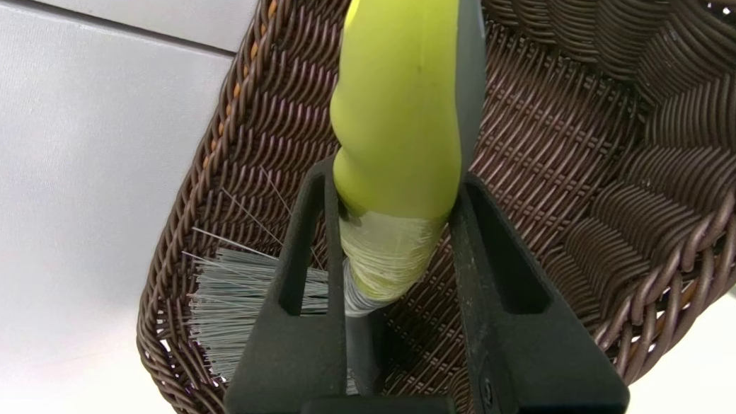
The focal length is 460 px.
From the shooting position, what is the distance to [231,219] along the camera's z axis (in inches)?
10.25

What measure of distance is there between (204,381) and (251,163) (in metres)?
0.136

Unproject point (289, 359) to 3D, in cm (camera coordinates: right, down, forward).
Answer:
(-1.1, 2.0, 6.2)

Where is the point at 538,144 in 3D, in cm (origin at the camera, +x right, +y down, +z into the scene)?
(8.6, -3.1, 23.0)

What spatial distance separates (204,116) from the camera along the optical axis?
0.761 feet

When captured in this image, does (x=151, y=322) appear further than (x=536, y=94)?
Yes

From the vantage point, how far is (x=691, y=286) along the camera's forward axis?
0.422 ft

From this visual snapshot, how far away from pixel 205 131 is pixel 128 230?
0.067 m

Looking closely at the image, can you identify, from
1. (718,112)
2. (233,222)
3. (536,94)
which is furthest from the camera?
(233,222)

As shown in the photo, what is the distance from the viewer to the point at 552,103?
0.734ft

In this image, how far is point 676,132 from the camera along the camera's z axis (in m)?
0.173

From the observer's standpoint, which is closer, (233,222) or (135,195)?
(135,195)

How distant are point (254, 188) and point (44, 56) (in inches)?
4.64

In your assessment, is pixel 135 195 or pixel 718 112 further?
pixel 135 195

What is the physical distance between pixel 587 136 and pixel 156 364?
0.269m

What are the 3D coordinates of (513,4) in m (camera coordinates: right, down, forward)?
(0.065, -0.091, 0.203)

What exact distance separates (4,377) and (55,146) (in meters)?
0.148

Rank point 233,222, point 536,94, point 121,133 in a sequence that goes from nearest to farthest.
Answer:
point 121,133 → point 536,94 → point 233,222

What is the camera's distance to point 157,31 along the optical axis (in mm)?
186

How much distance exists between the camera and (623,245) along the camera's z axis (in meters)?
0.168

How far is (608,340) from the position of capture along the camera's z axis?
0.140m

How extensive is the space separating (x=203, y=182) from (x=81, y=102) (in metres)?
0.068

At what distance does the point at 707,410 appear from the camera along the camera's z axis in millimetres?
214
